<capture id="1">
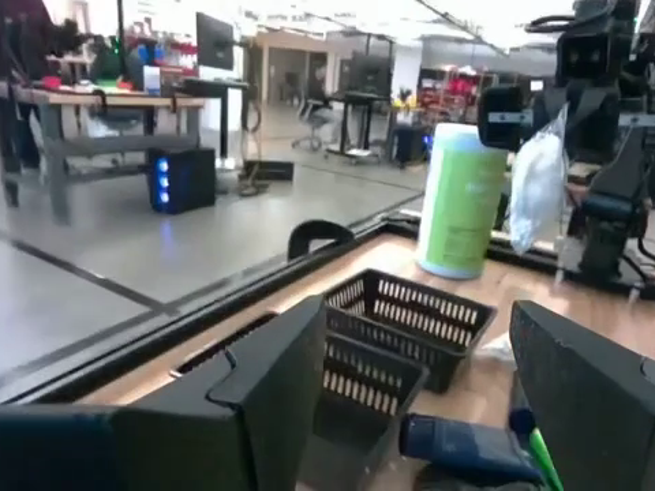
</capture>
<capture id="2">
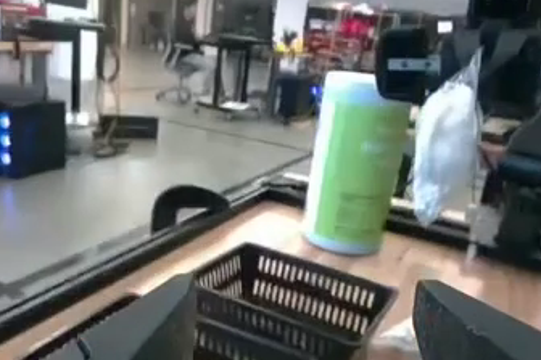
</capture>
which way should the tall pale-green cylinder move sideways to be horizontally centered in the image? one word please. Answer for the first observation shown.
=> left
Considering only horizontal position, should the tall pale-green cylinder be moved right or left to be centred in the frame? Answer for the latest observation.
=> left
